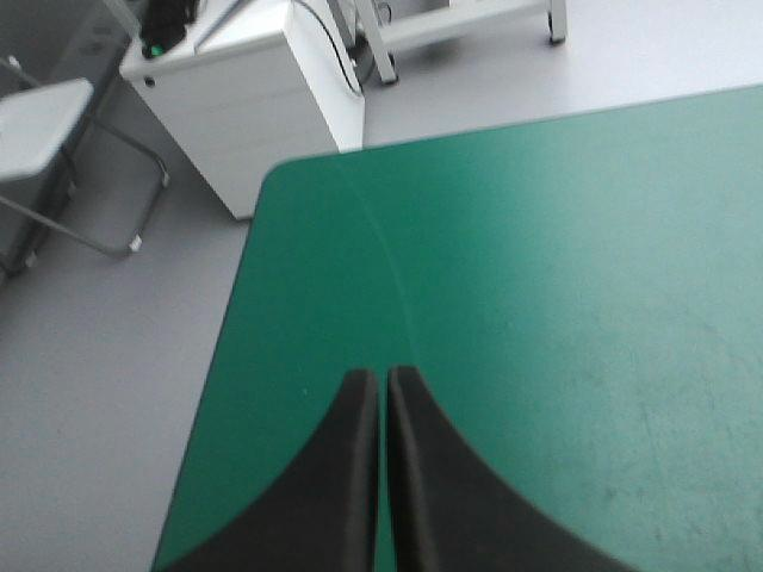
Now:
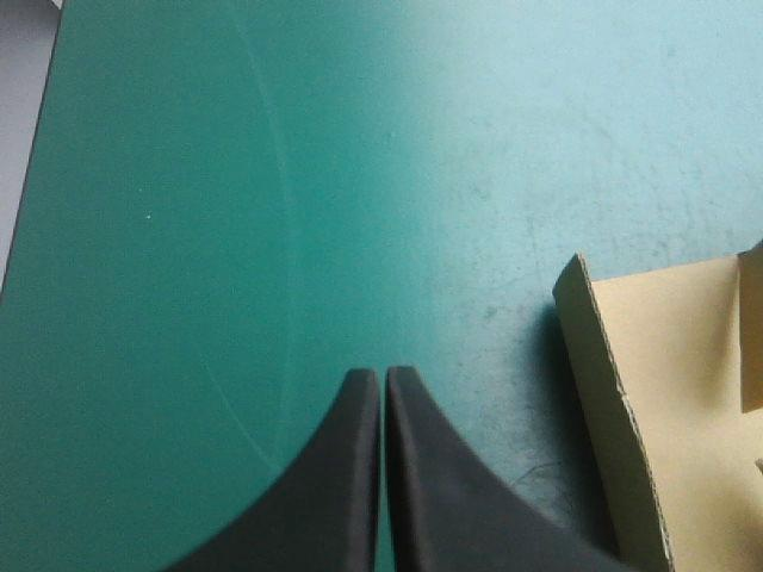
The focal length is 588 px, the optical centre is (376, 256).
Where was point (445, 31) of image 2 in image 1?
[551, 240]
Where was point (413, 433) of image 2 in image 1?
on the gripper
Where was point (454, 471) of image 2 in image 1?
on the gripper
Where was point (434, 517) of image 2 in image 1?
on the gripper
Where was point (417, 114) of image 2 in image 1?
[531, 309]
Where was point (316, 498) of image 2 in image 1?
on the gripper
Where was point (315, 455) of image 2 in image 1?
on the gripper
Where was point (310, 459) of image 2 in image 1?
on the gripper
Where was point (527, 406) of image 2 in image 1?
out of view
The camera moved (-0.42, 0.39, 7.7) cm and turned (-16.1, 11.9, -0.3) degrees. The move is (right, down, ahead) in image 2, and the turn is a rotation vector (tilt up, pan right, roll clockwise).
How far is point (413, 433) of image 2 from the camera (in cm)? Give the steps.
In image 1: it moves with the camera, so can't triangulate
Depth by eye ≈ 8.9 cm
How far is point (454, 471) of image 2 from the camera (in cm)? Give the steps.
In image 1: it moves with the camera, so can't triangulate
Depth by eye ≈ 7.9 cm
